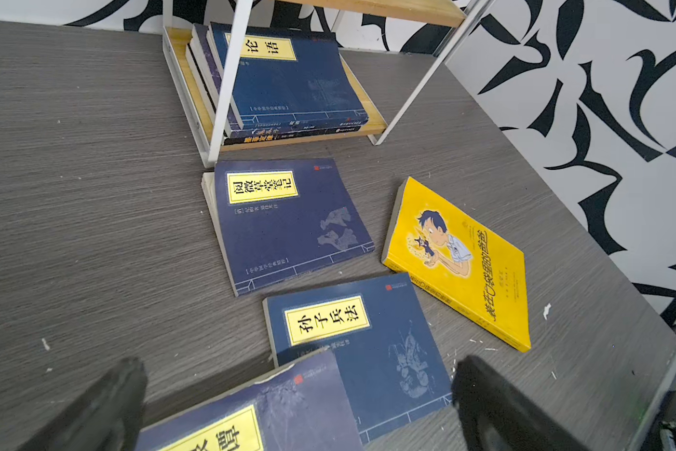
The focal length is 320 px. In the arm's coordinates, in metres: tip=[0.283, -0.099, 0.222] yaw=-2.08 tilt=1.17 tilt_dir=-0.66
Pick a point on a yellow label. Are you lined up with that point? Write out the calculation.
Yellow label: at (220, 447)
Going straight down, the gripper lands at: (207, 437)
Gap right in the picture ≈ 0.011 m
Gap up in the picture ≈ -0.005 m
Picture right, in the arm's axes = (cos(yaw), sin(yaw)) = (cos(-2.08), sin(-2.08)) = (-0.487, -0.873)
Picture up, in the arm's axes = (-sin(yaw), cos(yaw)) = (0.873, -0.487)
Move = gap right * picture right + gap up * picture up = 0.011 * (-0.487, -0.873) + (-0.005) * (0.873, -0.487) = (-0.010, -0.007) m
Goal = tip + move = (0.283, -0.099) + (-0.010, -0.007) = (0.273, -0.106) m
Length of the move = sqrt((-0.010)^2 + (-0.007)^2) = 0.012 m
Lined up (within 0.02 m)? 0.012 < 0.02, so yes
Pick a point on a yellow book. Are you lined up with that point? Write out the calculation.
Yellow book: at (458, 260)
Going straight down, the gripper lands at: (207, 437)
Gap right in the picture ≈ 0.308 m
Gap up in the picture ≈ 0.189 m
Picture right, in the arm's axes = (cos(yaw), sin(yaw)) = (cos(-2.08), sin(-2.08)) = (-0.487, -0.873)
Picture up, in the arm's axes = (-sin(yaw), cos(yaw)) = (0.873, -0.487)
Move = gap right * picture right + gap up * picture up = 0.308 * (-0.487, -0.873) + 0.189 * (0.873, -0.487) = (0.015, -0.361) m
Goal = tip + move = (0.283, -0.099) + (0.015, -0.361) = (0.298, -0.460) m
Length of the move = sqrt(0.015^2 + (-0.361)^2) = 0.361 m
Lined up (within 0.02 m)? 0.361 >= 0.02, so no
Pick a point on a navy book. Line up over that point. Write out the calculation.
Navy book: at (288, 224)
Going straight down, the gripper lands at: (207, 437)
Gap right in the picture ≈ 0.063 m
Gap up in the picture ≈ 0.190 m
Picture right, in the arm's axes = (cos(yaw), sin(yaw)) = (cos(-2.08), sin(-2.08)) = (-0.487, -0.873)
Picture up, in the arm's axes = (-sin(yaw), cos(yaw)) = (0.873, -0.487)
Move = gap right * picture right + gap up * picture up = 0.063 * (-0.487, -0.873) + 0.190 * (0.873, -0.487) = (0.135, -0.148) m
Goal = tip + move = (0.283, -0.099) + (0.135, -0.148) = (0.418, -0.247) m
Length of the move = sqrt(0.135^2 + (-0.148)^2) = 0.200 m
Already lined up (within 0.02 m)? 0.200 >= 0.02, so no
